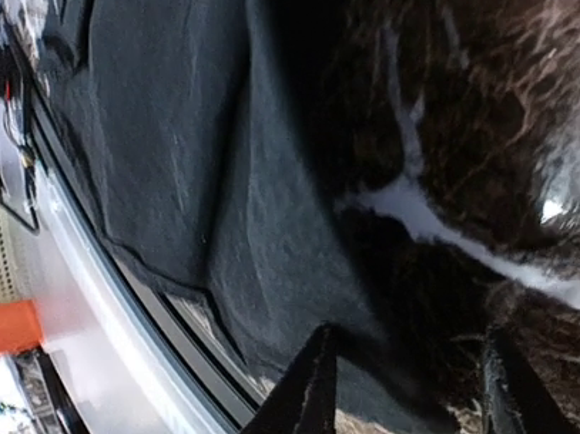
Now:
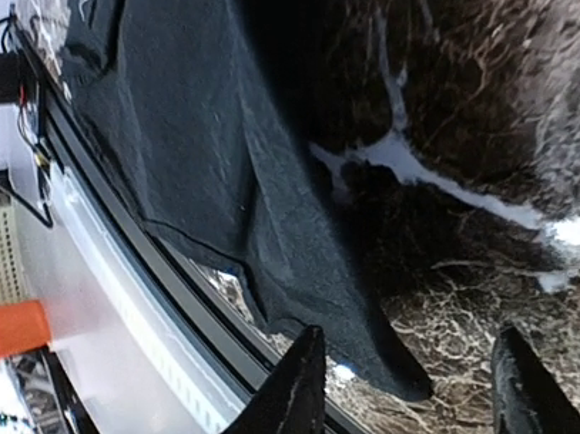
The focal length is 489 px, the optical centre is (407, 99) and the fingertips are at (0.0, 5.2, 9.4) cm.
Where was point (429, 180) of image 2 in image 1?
[450, 240]
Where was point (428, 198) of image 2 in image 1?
[448, 261]
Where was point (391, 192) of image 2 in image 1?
[401, 249]
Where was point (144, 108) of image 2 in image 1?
[108, 117]
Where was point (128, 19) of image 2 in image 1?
[97, 15]
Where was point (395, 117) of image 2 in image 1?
[407, 159]
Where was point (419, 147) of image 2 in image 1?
[438, 199]
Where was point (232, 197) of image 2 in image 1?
[191, 227]
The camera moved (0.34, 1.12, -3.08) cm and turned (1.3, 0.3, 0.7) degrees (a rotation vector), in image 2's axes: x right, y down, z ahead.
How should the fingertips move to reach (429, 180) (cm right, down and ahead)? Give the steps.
Same point in image 1: (450, 240)
Lens distortion: small
Corrected for the turn = (450, 240) rotated by (-1.3, -0.3, -0.7) degrees = (450, 252)
Shift in y = 252 - 180 = 72 px
Pixels from centre = 252 - 99 = 153 px
Depth = (focal length * move down - pixels from centre * move ahead) / shift = (489 * 1.12 - 153 * (-3.08)) / 72 = (547.68 - (-471.24)) / 72 = 1018.92 / 72 = 14.2 cm
Right of the camera = (x - centre x) * depth / focal length = (429 - 407) * 14.2 / 489 = 0.6 cm
Down from the camera = (y - centre y) * depth / focal length = (180 - 99) * 14.2 / 489 = 2.4 cm
Offset = (right, down, depth) - fingertips = (0.6, 2.4, 14.2) - (0.0, 5.2, 9.4) = (0.6, -2.8, 4.8) cm
Between the fingers? no
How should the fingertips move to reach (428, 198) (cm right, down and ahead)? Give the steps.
Same point in image 1: (448, 261)
Lens distortion: small
Corrected for the turn = (448, 261) rotated by (-1.3, -0.3, -0.7) degrees = (448, 273)
Shift in y = 273 - 198 = 75 px
Pixels from centre = 273 - 99 = 174 px
Depth = (focal length * move down - pixels from centre * move ahead) / shift = (489 * 1.12 - 174 * (-3.08)) / 75 = (547.68 - (-535.92)) / 75 = 1083.6 / 75 = 14.4 cm
Right of the camera = (x - centre x) * depth / focal length = (428 - 407) * 14.4 / 489 = 0.6 cm
Down from the camera = (y - centre y) * depth / focal length = (198 - 99) * 14.4 / 489 = 2.9 cm
Offset = (right, down, depth) - fingertips = (0.6, 2.9, 14.4) - (0.0, 5.2, 9.4) = (0.6, -2.3, 5.0) cm
Between the fingers? no
